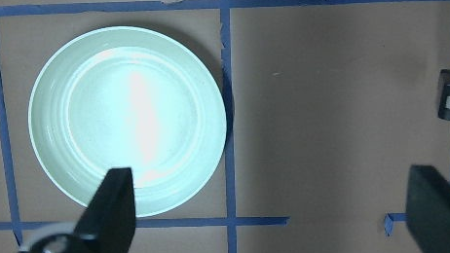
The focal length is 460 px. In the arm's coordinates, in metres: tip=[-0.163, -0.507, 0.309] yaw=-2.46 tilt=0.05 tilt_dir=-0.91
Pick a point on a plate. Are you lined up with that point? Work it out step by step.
Plate: at (124, 97)
Going straight down, the gripper lands at: (254, 61)
Offset right in the image ≈ -0.134 m
Offset up in the image ≈ -0.035 m
Image right, in the arm's axes = (cos(yaw), sin(yaw)) = (cos(-2.46), sin(-2.46)) = (-0.777, -0.630)
Image up, in the arm's axes = (-sin(yaw), cos(yaw)) = (0.630, -0.777)
Move = offset right × image right + offset up × image up = -0.134 × (-0.777, -0.630) + (-0.035) × (0.630, -0.777) = (0.082, 0.112) m
New position = tip + move = (-0.163, -0.507) + (0.082, 0.112) = (-0.081, -0.395) m
Length of the move = √(0.082² + 0.112²) = 0.139 m
Lined up (within 0.02 m)? 0.139 ≥ 0.02, so no
